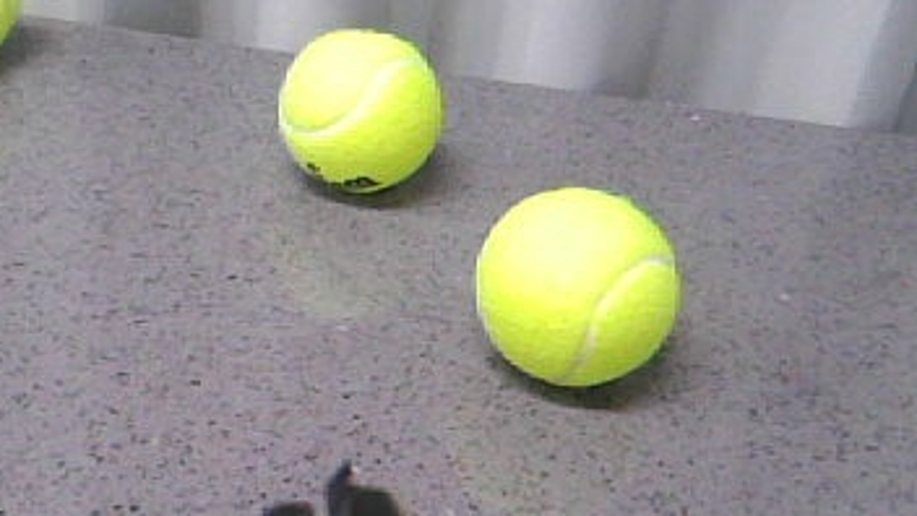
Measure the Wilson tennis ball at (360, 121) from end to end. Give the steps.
Physical size: about 6.5 cm
Opposite edges: (360, 29), (360, 191)
Size in pixels = 191 - 29 = 162 px
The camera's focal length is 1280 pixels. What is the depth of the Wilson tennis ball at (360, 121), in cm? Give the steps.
Depth = focal length * physical size / size in pixels = 1280 * 6.5 / 162 = 51.4 cm
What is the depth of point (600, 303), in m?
0.403
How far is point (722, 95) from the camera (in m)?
0.674
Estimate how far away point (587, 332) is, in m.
0.405
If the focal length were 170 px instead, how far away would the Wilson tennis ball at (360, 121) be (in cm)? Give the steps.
Depth = focal length * physical size / size in pixels = 170 * 6.5 / 162 = 6.8 cm
